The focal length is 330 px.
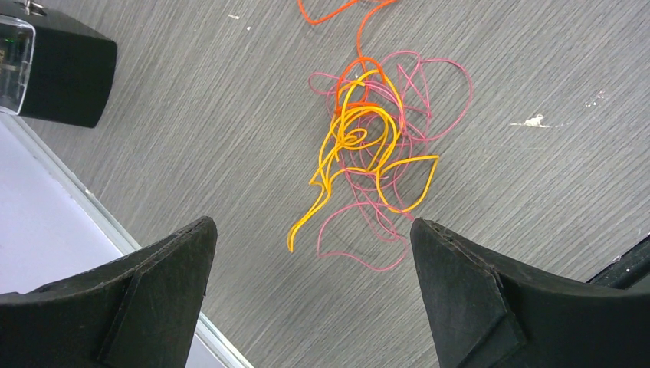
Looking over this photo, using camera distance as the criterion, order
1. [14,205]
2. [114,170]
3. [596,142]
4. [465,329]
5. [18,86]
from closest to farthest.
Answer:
[465,329], [596,142], [18,86], [114,170], [14,205]

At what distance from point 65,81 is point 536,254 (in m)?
0.411

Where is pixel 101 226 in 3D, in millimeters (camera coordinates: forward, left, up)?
(397, 270, -51)

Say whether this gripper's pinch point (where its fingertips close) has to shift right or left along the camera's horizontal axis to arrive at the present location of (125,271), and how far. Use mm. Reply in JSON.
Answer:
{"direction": "left", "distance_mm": 48}

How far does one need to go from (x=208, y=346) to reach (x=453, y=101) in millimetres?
336

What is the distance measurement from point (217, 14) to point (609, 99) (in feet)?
0.971

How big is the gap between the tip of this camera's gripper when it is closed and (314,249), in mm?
139

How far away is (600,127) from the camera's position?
0.209 meters

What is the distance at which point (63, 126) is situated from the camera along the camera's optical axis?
0.357m

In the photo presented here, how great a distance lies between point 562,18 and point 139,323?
272mm

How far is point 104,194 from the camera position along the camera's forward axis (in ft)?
1.152

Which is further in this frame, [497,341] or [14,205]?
[14,205]

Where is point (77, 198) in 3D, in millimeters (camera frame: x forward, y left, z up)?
(403, 305, -16)

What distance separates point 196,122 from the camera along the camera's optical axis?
303 millimetres

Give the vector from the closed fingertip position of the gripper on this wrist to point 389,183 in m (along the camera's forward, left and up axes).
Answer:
(0.104, -0.052, 0.019)

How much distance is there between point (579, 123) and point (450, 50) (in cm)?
9.6

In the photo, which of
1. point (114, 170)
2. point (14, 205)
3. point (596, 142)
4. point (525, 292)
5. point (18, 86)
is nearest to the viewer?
point (525, 292)

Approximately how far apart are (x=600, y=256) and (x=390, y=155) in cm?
15.4

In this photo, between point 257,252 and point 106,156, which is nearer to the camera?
point 257,252

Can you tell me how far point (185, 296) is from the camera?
0.369 feet

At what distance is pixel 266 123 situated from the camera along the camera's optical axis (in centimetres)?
28.1

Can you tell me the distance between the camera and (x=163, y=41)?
30.2 cm

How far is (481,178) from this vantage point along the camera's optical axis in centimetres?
23.4

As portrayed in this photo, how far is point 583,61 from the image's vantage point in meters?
0.207

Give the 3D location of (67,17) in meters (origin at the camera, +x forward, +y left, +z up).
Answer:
(0.328, 0.257, 0.167)

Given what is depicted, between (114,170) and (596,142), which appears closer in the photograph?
(596,142)

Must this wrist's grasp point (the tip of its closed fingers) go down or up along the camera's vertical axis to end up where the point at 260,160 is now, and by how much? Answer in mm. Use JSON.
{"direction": "up", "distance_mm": 39}
